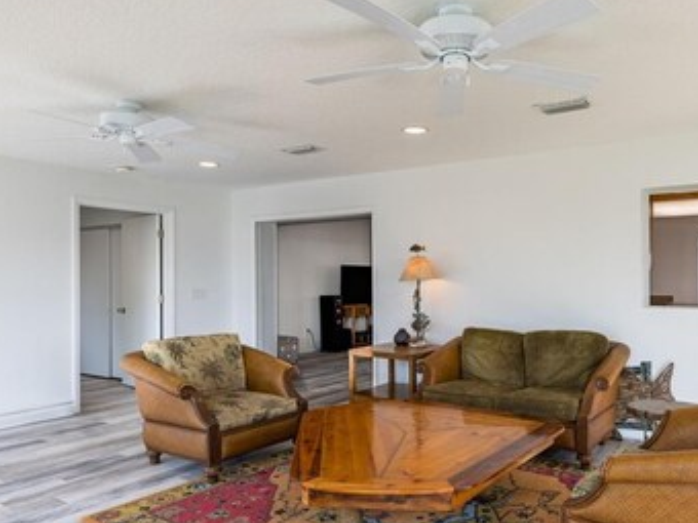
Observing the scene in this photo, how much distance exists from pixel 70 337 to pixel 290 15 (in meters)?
4.67

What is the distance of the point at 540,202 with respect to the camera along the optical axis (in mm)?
4779

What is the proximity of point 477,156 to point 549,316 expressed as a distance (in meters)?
1.61

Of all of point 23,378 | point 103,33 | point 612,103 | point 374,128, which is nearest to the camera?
point 103,33

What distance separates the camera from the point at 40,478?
405 cm

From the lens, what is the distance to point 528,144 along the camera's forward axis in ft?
14.9

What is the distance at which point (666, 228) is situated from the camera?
8470mm

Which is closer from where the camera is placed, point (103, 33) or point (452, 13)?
point (452, 13)

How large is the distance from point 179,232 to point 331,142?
2.97m

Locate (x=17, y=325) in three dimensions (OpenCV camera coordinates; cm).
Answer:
(-294, 60, 573)

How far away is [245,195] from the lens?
7397mm

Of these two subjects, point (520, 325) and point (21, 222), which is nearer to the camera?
point (520, 325)

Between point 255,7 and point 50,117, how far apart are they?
247 cm

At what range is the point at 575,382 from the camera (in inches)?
159

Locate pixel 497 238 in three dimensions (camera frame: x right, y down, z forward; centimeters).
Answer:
(141, -21, 504)

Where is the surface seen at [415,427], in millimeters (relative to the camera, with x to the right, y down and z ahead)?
(405, 964, 3184)

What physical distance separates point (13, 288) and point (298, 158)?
283 cm

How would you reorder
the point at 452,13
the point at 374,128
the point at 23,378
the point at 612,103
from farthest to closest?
the point at 23,378 → the point at 374,128 → the point at 612,103 → the point at 452,13

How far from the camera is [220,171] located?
6.20m

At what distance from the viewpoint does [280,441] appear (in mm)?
4184

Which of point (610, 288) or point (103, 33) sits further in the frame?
point (610, 288)

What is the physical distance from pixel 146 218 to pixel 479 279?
4219 mm

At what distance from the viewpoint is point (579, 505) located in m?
2.05
